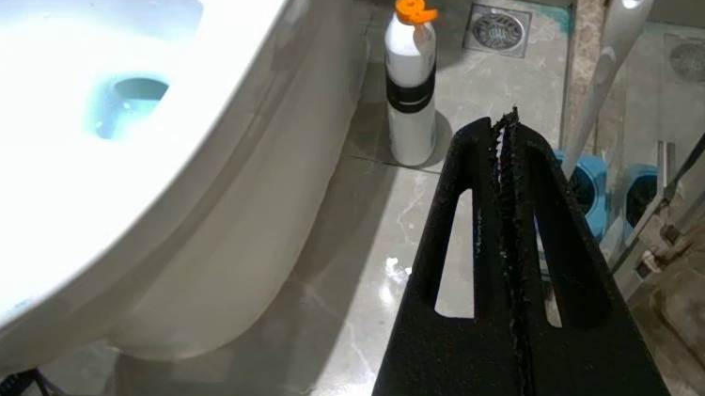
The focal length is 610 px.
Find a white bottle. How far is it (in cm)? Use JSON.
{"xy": [411, 47], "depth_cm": 65.2}
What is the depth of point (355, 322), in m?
0.73
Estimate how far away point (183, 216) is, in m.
0.40
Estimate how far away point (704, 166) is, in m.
0.39
